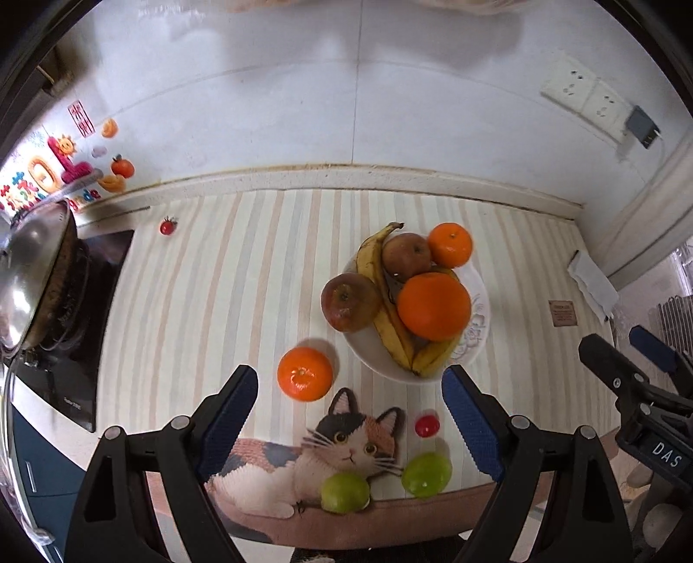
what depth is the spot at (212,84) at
239 mm.

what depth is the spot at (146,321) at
334 mm.

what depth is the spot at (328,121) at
326 mm.

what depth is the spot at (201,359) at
319 mm.

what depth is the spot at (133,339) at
320 mm.

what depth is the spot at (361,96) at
286 mm.

